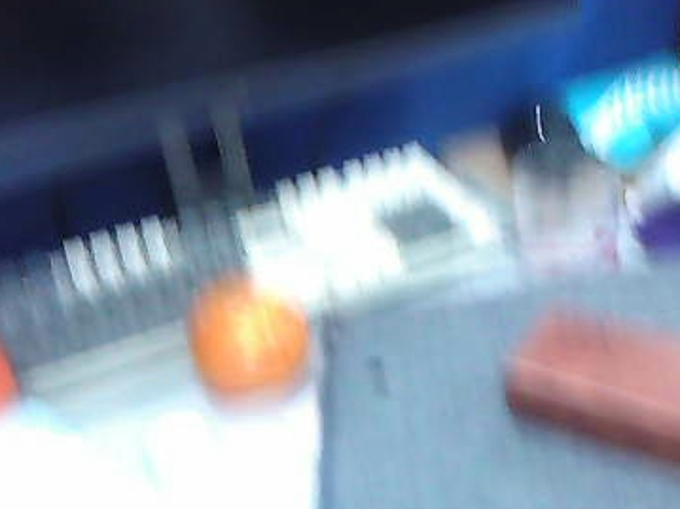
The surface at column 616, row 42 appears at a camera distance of 87.6 cm.
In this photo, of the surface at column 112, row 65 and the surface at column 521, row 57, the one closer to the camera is the surface at column 112, row 65.
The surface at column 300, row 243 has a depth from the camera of 66.7 cm.
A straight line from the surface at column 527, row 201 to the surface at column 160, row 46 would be 27.2 cm long.
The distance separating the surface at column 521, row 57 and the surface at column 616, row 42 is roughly 12.1 cm.
